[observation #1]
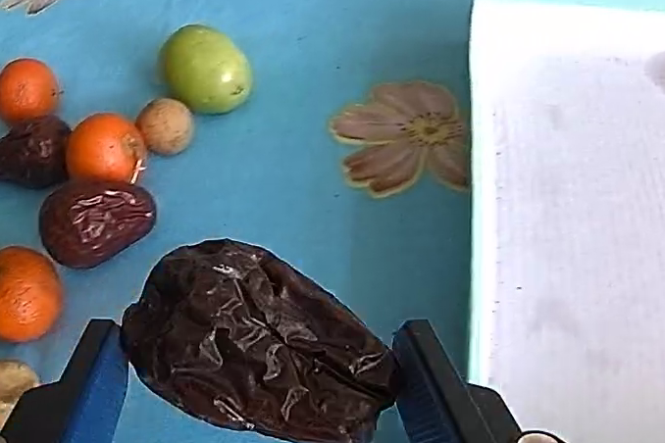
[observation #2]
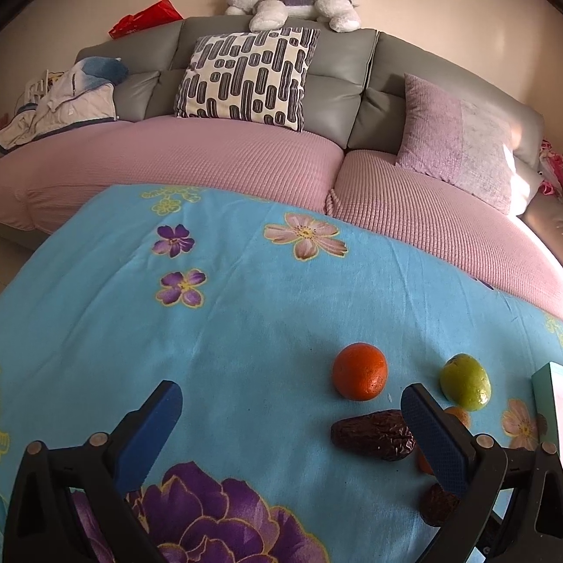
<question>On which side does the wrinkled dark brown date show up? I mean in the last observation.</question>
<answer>right</answer>
